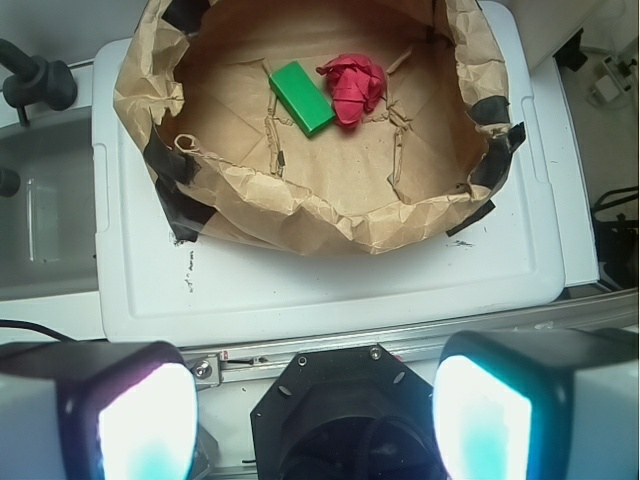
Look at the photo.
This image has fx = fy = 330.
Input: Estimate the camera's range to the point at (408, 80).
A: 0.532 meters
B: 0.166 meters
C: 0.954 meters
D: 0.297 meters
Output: D: 0.297 meters
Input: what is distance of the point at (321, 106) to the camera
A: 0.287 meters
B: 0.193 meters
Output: A: 0.287 meters
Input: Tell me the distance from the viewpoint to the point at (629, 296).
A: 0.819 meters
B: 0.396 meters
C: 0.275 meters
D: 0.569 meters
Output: C: 0.275 meters
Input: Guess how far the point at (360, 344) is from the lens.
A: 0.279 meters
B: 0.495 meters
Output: A: 0.279 meters
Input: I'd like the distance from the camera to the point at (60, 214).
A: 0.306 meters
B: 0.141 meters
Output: A: 0.306 meters
